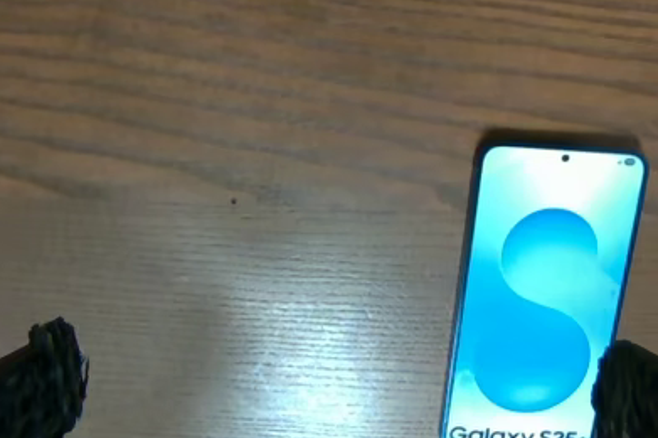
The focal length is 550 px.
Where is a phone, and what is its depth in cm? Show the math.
Location: (557, 196)
Edges: (460, 286), (620, 307)
Size in pixels = sqrt((620 - 460)^2 + (307 - 286)^2) = 161 px
True size ≈ 7.6 cm
Depth = focal length * true size / size in pixels = 550 * 7.6 / 161 = 26.0 cm
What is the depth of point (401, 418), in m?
0.27
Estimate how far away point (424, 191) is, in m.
0.24
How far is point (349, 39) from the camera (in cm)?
22.9
